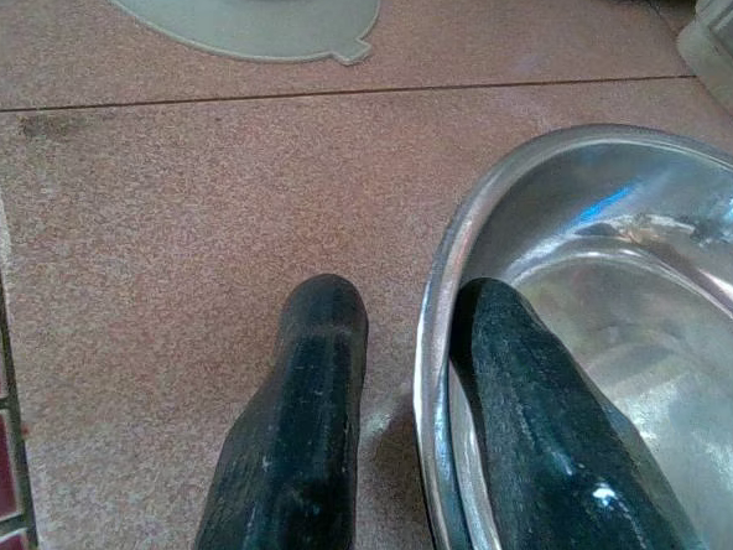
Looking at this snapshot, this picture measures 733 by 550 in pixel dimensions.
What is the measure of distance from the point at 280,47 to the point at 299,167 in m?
0.044

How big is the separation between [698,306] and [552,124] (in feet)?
0.260

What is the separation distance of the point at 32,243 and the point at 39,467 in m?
0.048

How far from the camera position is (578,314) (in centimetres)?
14.5

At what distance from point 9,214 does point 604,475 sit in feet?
0.411

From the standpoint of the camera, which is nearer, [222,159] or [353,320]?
[353,320]

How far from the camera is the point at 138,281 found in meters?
0.112

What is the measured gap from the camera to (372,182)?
14.5 cm

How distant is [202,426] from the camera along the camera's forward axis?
102 mm

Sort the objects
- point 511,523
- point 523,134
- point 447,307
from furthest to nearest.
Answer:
point 523,134
point 447,307
point 511,523

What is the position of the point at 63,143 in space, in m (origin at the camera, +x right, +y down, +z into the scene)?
(-0.074, -0.032, 0.123)

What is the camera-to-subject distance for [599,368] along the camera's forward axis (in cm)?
14.1

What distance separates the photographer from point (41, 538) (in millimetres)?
86

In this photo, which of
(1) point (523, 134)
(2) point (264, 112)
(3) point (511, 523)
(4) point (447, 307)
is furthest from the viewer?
(1) point (523, 134)

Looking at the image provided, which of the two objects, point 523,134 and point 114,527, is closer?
point 114,527

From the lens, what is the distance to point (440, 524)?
70 mm

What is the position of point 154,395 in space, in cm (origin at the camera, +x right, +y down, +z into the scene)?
(-4.3, 2.5, 10.2)

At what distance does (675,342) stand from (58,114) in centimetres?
18.4

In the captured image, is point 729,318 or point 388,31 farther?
point 388,31

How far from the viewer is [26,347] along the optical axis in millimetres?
101

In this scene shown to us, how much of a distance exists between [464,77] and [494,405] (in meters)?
0.144

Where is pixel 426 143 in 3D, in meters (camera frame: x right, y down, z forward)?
(0.019, -0.042, 0.158)

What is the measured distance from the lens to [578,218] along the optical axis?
14.6 cm
